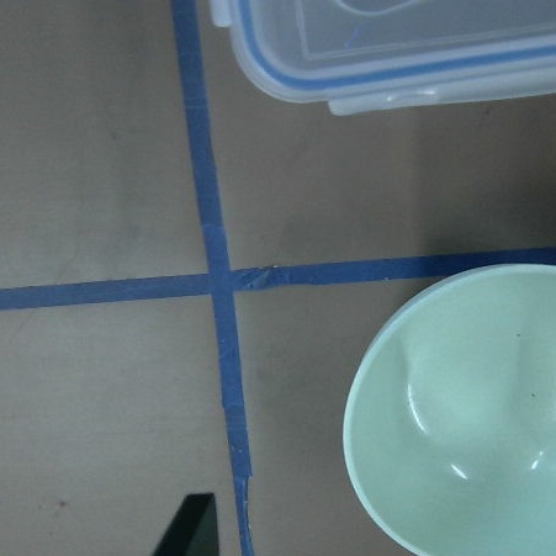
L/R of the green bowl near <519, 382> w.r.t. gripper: right
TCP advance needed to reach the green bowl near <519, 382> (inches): 4.7
